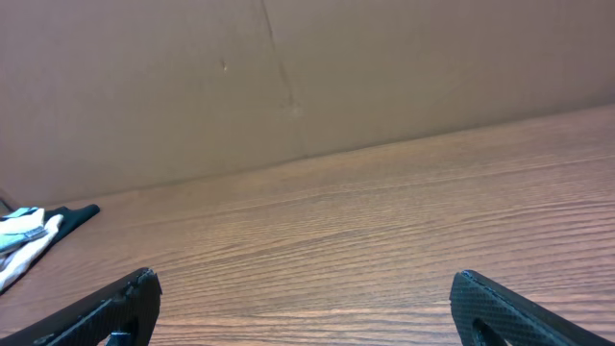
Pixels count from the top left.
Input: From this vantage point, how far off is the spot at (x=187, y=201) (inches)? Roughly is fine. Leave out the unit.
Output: 24
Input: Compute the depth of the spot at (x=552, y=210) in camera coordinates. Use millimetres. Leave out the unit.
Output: 348
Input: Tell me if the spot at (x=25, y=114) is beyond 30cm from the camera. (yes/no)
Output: Yes
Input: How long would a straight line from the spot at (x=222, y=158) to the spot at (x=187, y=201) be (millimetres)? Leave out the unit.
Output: 117
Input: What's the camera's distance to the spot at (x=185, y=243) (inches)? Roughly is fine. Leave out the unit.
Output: 19
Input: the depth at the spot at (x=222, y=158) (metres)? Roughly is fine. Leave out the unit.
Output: 0.67
